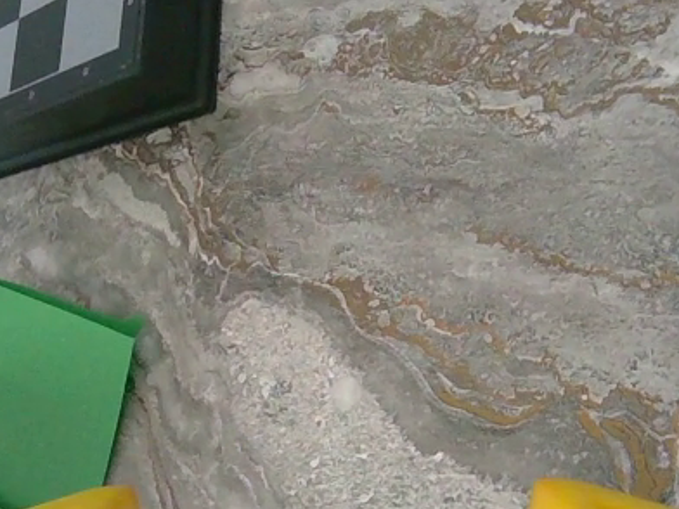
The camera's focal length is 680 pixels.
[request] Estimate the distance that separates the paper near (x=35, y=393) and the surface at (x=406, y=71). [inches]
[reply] About 8.7 inches.
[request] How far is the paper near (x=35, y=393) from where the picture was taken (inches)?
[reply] About 12.2 inches.
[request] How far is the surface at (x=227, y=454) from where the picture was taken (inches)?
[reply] About 10.0 inches.
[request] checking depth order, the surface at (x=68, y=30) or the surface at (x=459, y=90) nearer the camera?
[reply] The surface at (x=459, y=90).
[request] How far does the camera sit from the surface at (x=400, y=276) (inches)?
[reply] About 9.1 inches.
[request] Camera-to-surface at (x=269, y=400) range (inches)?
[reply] About 9.8 inches.
